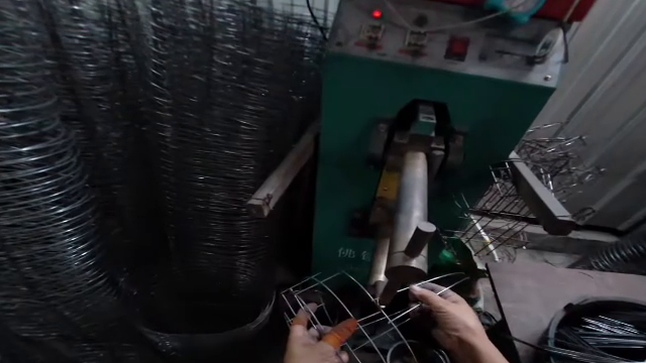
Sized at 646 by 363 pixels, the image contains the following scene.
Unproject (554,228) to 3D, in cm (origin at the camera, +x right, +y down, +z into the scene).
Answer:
(29.6, 7.9, 37.0)

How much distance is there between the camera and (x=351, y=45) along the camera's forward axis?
0.525m

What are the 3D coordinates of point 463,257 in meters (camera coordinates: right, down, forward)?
(0.421, 0.303, 0.877)

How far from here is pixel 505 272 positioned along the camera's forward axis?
721 millimetres

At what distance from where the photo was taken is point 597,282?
680mm

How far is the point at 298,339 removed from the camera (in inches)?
12.93

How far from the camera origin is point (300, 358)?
29.8 cm

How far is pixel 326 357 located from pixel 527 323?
1.684 feet

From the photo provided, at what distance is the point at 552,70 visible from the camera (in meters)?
0.485

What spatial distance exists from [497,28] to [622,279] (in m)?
0.824

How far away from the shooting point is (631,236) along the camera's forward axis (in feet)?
3.552

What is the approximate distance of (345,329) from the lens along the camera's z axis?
0.328m

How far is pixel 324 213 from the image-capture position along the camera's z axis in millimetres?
766

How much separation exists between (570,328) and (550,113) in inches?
36.10

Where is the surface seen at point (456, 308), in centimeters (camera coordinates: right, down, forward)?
(16.3, 20.5, 34.2)
